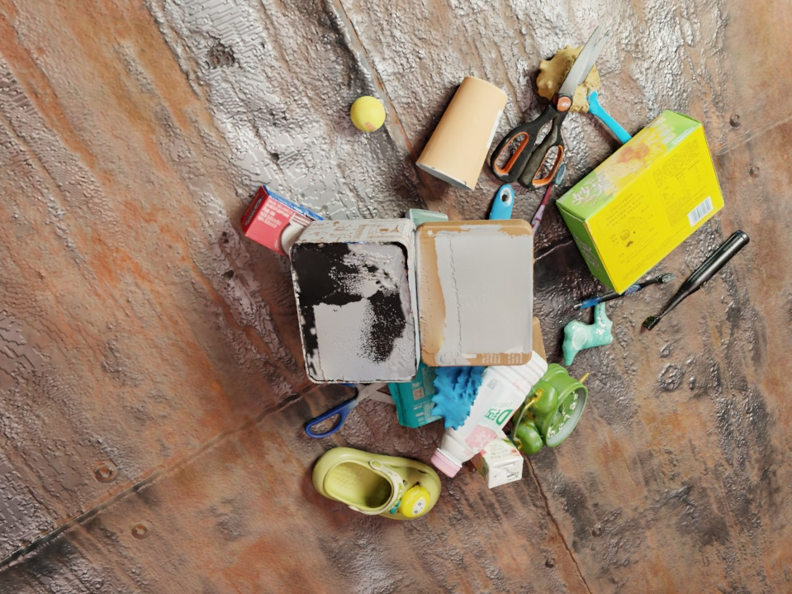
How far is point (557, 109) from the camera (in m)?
0.928
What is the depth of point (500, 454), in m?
1.112
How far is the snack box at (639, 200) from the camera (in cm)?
104.2
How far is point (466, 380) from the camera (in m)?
0.937
